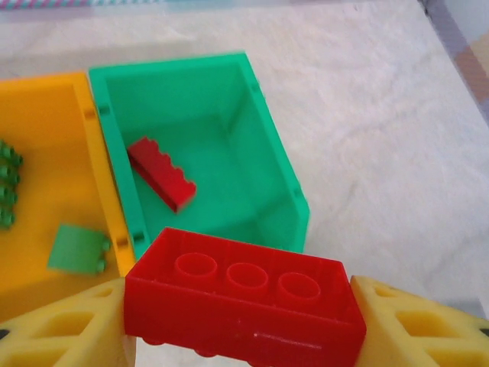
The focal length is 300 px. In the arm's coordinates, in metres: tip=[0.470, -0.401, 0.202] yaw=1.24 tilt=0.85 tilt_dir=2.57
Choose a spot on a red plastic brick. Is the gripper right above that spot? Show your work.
Red plastic brick: pixel (257, 305)
Where the gripper would land: (242, 298)
Offset right in the image ~ -0.004 m
Offset up in the image ~ -0.001 m
Image right, in the arm's axes = (cos(yaw), sin(yaw)) = (cos(1.24), sin(1.24)) = (0.325, 0.946)
Image up, in the arm's axes = (-sin(yaw), cos(yaw)) = (-0.946, 0.325)
Move = offset right * image right + offset up * image up = -0.004 * (0.325, 0.946) + (-0.001) * (-0.946, 0.325) = (0.000, -0.004) m
Target = tip + move = (0.470, -0.401) + (0.000, -0.004) = (0.470, -0.405) m
Distance to move = sqrt(0.000**2 + (-0.004)**2) = 0.004 m
Lined up (within 0.02 m)? 0.004 < 0.02, so yes
